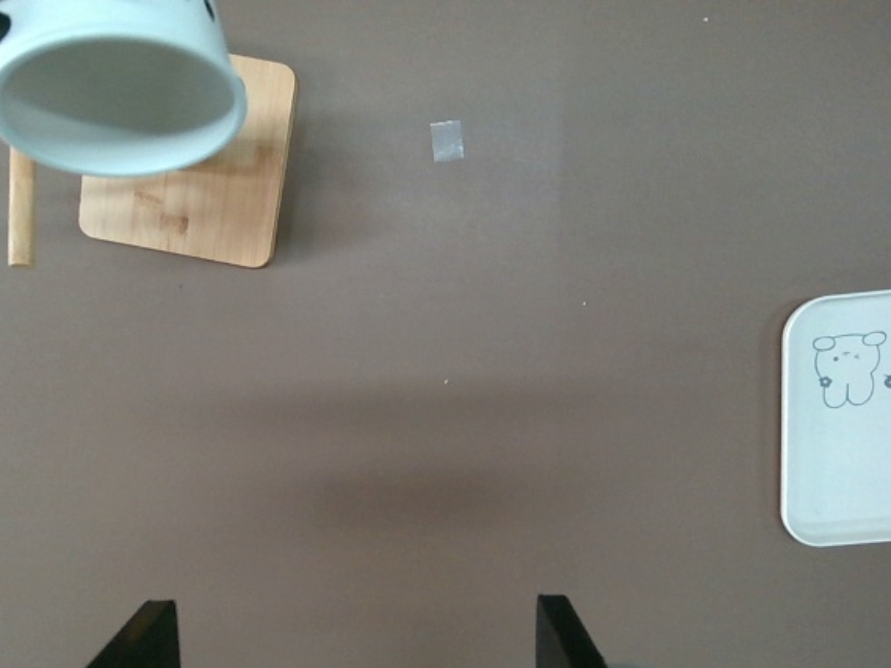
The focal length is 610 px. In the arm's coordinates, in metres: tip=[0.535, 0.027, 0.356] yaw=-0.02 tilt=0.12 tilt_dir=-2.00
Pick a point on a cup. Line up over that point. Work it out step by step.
Cup: at (115, 86)
Going straight down, the gripper lands at: (407, 371)
Offset right in the image ≈ -0.110 m
Offset up in the image ≈ 0.169 m
Image right, in the arm's axes = (cos(yaw), sin(yaw)) = (cos(-0.02), sin(-0.02)) = (1.000, -0.020)
Image up, in the arm's axes = (-sin(yaw), cos(yaw)) = (0.020, 1.000)
Move = offset right × image right + offset up × image up = -0.110 × (1.000, -0.020) + 0.169 × (0.020, 1.000) = (-0.107, 0.171) m
Goal = tip + move = (0.535, 0.027) + (-0.107, 0.171) = (0.428, 0.198) m
Length of the move = √((-0.107)² + 0.171²) = 0.202 m
Lined up to begin with (within 0.02 m)? 0.202 ≥ 0.02, so no
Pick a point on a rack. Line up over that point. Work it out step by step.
Rack: at (191, 207)
Going straight down, the gripper lands at: (407, 371)
Offset right in the image ≈ -0.172 m
Offset up in the image ≈ 0.141 m
Image right, in the arm's axes = (cos(yaw), sin(yaw)) = (cos(-0.02), sin(-0.02)) = (1.000, -0.020)
Image up, in the arm's axes = (-sin(yaw), cos(yaw)) = (0.020, 1.000)
Move = offset right × image right + offset up × image up = -0.172 × (1.000, -0.020) + 0.141 × (0.020, 1.000) = (-0.169, 0.144) m
Goal = tip + move = (0.535, 0.027) + (-0.169, 0.144) = (0.366, 0.171) m
Length of the move = √((-0.169)² + 0.144²) = 0.222 m
Lined up to begin with (within 0.02 m)? 0.222 ≥ 0.02, so no
